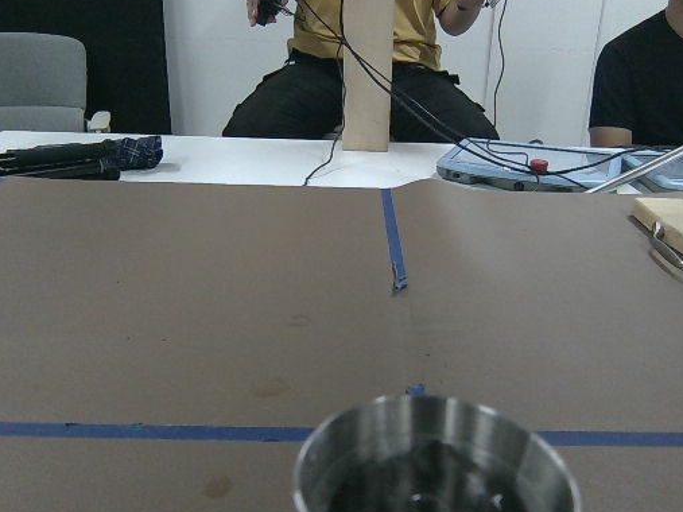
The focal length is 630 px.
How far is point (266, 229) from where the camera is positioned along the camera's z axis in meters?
0.546

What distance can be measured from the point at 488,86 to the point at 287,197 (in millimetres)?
2044

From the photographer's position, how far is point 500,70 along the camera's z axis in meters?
2.448

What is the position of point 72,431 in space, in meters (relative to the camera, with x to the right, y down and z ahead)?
(-0.125, 0.082, 0.298)

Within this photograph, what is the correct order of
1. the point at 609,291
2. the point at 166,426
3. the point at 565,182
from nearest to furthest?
the point at 166,426
the point at 609,291
the point at 565,182

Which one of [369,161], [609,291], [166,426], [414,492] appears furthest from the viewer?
[369,161]

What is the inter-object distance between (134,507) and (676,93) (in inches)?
61.34

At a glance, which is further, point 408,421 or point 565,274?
point 565,274

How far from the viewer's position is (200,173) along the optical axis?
1.084 metres

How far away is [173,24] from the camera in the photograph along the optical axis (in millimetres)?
2351

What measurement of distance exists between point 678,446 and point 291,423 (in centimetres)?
18.3

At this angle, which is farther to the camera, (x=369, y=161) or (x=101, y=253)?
(x=369, y=161)

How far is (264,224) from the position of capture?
56.0cm

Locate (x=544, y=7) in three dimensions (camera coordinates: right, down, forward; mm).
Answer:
(785, -960, 2369)

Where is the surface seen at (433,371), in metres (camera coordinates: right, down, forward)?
(0.051, 0.064, 0.348)

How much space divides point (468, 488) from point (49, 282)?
13.35 inches

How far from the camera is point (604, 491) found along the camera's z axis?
0.264 meters

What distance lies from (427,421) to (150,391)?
160 mm

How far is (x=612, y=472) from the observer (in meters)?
0.275

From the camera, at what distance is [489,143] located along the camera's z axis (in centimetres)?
120.4

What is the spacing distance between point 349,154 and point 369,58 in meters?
0.187

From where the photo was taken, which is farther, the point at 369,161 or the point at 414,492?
the point at 369,161

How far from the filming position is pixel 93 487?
0.874 feet
